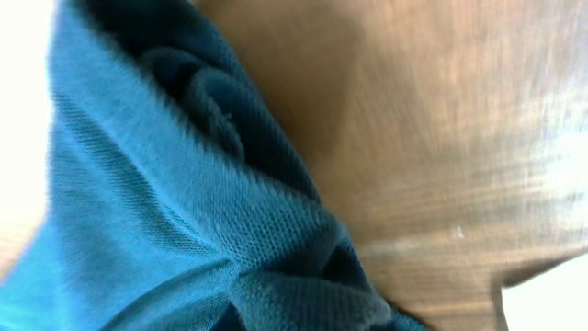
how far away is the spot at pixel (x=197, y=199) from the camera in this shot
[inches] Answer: 3.2 inches
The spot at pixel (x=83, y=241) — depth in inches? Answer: 4.8 inches
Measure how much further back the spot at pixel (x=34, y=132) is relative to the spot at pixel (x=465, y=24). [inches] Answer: 2.2 inches
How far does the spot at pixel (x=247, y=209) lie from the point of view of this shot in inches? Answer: 3.0 inches
